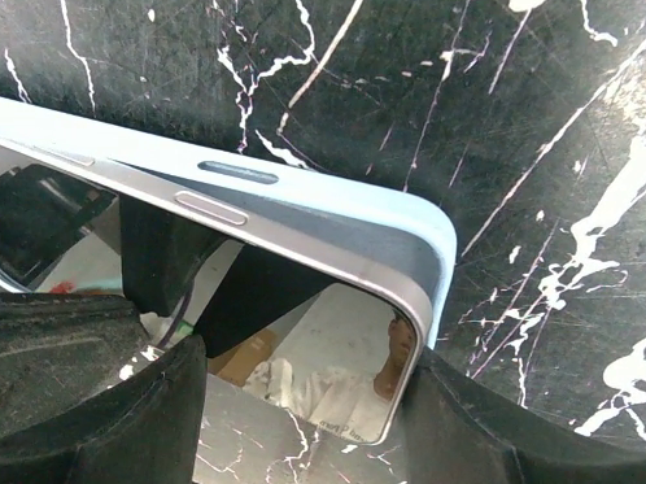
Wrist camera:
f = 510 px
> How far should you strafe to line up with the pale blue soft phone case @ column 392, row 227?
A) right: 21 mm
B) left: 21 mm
A)
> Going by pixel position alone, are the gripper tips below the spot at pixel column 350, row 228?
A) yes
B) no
A)
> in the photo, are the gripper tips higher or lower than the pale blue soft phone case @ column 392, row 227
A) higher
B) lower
B)
